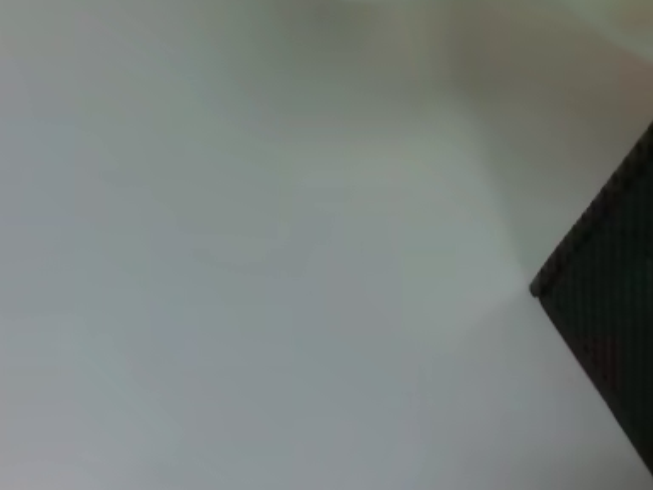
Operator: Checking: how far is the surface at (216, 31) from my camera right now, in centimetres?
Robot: about 24.3 cm
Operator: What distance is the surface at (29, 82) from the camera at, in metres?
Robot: about 0.234 m
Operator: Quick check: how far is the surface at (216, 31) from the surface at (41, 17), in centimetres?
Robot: about 4.1 cm
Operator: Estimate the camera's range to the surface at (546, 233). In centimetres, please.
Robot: about 23.0 cm
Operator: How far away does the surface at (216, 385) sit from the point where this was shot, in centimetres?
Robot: about 21.1 cm
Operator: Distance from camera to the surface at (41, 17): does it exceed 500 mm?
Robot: nope
